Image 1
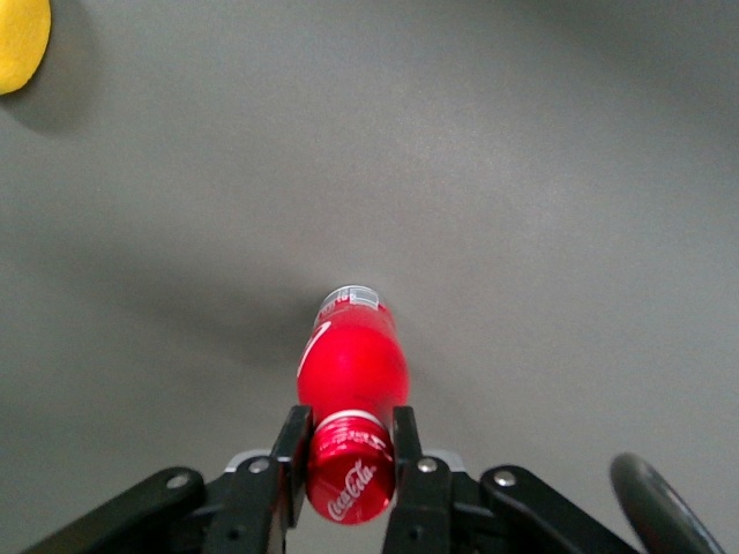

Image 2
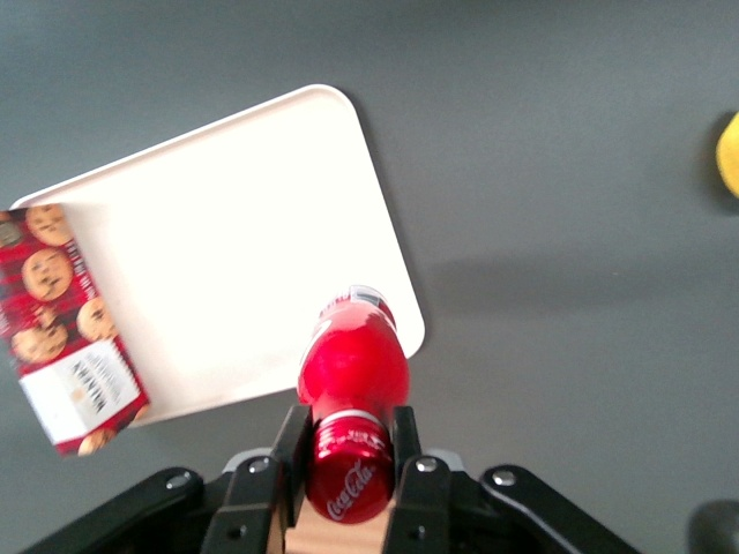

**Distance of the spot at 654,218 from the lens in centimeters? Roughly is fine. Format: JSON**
{"value_cm": 37}

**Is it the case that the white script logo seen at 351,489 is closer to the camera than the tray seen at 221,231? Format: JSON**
{"value": true}

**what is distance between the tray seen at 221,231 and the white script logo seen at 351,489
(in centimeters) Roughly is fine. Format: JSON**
{"value_cm": 34}

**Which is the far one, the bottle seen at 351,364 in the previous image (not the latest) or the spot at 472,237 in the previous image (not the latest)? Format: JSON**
{"value": "spot at 472,237 in the previous image (not the latest)"}

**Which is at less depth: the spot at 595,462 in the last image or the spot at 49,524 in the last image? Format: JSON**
{"value": "spot at 595,462 in the last image"}

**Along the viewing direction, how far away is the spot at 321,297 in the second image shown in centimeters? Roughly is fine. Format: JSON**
{"value_cm": 42}

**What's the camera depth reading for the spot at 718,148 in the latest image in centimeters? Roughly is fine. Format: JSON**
{"value_cm": 35}

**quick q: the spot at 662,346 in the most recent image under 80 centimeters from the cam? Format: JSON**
{"value": true}

